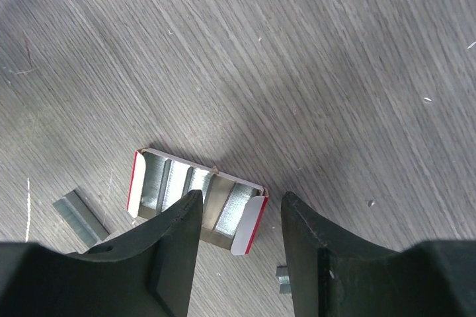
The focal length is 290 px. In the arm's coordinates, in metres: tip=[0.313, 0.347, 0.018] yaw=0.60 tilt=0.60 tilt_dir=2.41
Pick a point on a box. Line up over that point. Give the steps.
Box: at (166, 176)
Where the gripper would land: (240, 196)
Offset right in the image ≈ -0.042 m
Offset up in the image ≈ 0.008 m
Image right, in the arm's axes = (cos(yaw), sin(yaw)) = (cos(0.60), sin(0.60)) = (0.825, 0.565)
Image up, in the arm's axes = (-sin(yaw), cos(yaw)) = (-0.565, 0.825)
Move = offset right * image right + offset up * image up = -0.042 * (0.825, 0.565) + 0.008 * (-0.565, 0.825) = (-0.039, -0.017) m
Target = tip + move = (0.313, 0.347) + (-0.039, -0.017) = (0.274, 0.330) m
Distance to move = sqrt((-0.039)^2 + (-0.017)^2) = 0.043 m
Lined up before moving (within 0.02 m)? 0.043 >= 0.02, so no
